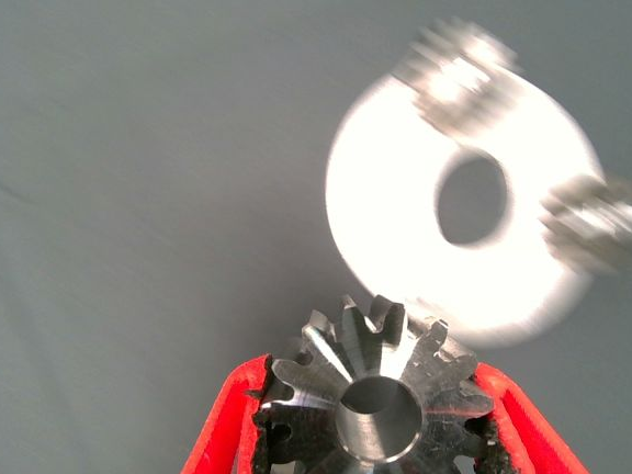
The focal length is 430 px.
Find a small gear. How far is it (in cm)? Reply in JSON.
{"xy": [383, 399], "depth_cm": 7.9}
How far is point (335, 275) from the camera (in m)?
0.209
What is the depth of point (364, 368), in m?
0.076
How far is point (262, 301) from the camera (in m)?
0.205
